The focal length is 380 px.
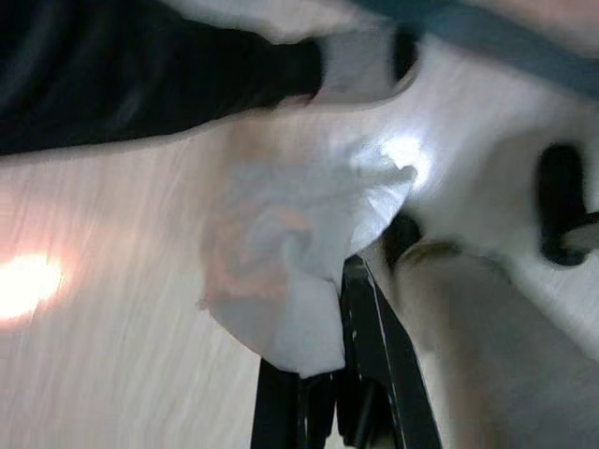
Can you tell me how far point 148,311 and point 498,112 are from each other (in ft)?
2.270

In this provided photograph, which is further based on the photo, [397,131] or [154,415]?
[154,415]

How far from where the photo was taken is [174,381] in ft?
2.398

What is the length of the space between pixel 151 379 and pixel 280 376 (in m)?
0.783

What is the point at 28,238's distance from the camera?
2.261ft

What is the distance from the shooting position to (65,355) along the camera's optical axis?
739 mm

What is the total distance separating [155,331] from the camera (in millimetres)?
711

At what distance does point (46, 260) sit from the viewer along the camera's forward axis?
0.696m

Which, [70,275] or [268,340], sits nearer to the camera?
[268,340]

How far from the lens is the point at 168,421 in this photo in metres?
0.751

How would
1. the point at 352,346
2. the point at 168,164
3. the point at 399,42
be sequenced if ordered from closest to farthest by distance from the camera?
the point at 352,346
the point at 399,42
the point at 168,164

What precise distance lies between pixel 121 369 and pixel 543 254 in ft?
2.594

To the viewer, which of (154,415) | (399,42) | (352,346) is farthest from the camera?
(154,415)

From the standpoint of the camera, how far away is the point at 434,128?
1.951 ft

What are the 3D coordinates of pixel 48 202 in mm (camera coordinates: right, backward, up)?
(-456, -671, 36)

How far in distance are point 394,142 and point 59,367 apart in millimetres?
768

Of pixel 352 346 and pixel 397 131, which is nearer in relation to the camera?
pixel 352 346

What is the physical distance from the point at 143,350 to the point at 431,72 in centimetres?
70.7

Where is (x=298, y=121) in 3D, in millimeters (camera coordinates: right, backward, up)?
(-9, -604, 162)

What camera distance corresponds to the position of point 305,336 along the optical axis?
0.067 metres

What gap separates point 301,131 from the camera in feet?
1.994

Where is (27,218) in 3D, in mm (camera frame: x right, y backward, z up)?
(-501, -680, 8)

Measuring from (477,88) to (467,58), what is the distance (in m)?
0.047
